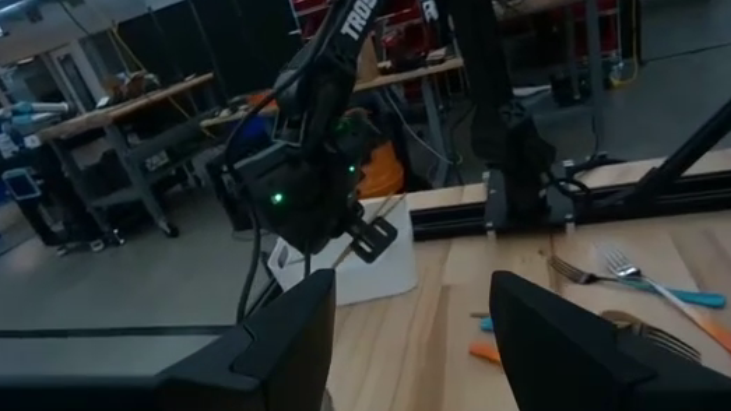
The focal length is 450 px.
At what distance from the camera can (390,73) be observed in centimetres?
276.1

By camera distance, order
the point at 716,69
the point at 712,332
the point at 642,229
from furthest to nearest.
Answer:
the point at 716,69, the point at 642,229, the point at 712,332

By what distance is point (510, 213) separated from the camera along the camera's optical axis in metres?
0.653

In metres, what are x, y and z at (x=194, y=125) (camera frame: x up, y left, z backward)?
(0.640, 1.356, -3.663)

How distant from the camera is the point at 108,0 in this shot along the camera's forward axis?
15.769 feet

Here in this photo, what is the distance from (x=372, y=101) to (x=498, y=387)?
9.519ft

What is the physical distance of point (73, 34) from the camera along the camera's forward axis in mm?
4898

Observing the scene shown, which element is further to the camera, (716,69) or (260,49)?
(260,49)

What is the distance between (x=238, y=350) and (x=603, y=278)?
1.737ft

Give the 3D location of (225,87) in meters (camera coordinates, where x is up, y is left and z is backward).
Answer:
(1.165, 1.376, -4.537)

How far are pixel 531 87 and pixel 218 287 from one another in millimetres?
2470

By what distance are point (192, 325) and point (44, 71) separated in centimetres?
395.3

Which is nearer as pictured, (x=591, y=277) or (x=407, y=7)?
(x=591, y=277)

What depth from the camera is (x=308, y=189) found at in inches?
17.47

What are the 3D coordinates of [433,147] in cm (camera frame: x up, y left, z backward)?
(39.6, -47.3, -310.4)

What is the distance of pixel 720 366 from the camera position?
368 millimetres

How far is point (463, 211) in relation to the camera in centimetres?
71.4

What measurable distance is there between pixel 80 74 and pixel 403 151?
3760mm

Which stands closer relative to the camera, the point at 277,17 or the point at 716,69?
the point at 716,69

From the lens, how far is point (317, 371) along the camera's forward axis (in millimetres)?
86

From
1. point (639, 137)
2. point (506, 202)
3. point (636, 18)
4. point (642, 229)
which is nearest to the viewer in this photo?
point (642, 229)

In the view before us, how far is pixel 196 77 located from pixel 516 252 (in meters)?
4.042

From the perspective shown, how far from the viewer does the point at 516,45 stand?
3.388 metres
